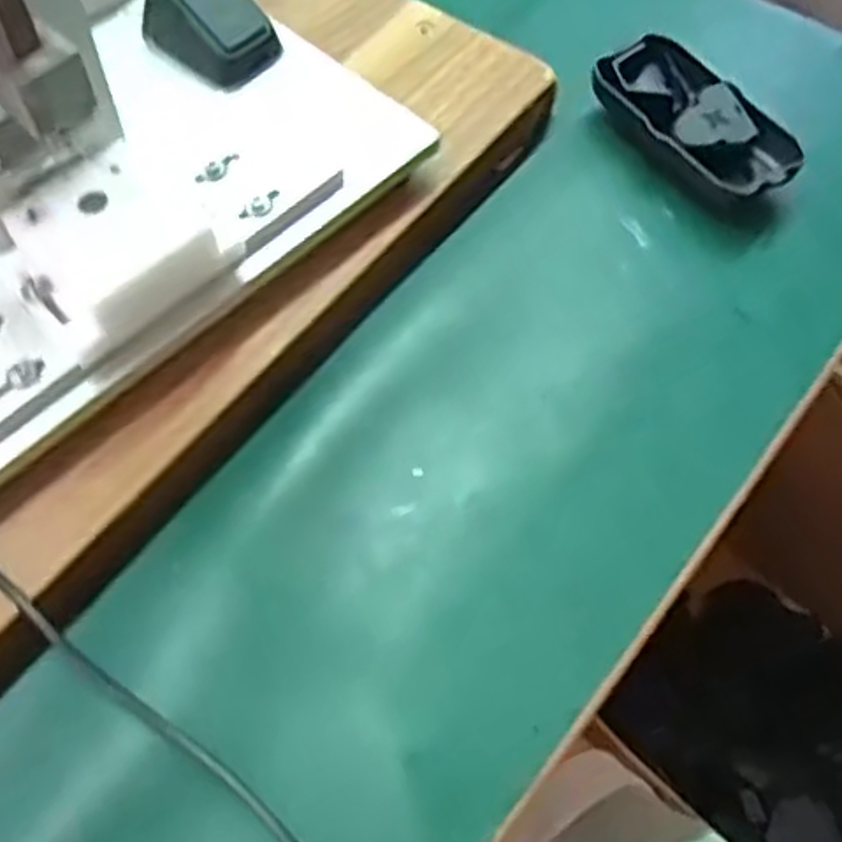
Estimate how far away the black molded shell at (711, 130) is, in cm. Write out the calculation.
Edges: (609, 54), (779, 187)
True size ≈ 10.9 cm
Size in pixels = √((779 − 609)² + (187 − 54)²) = 216 px
Focal length ≈ 1000 px
Distance = focal length × true size / size in pixels = 1000 × 10.9 / 216 = 50.5 cm
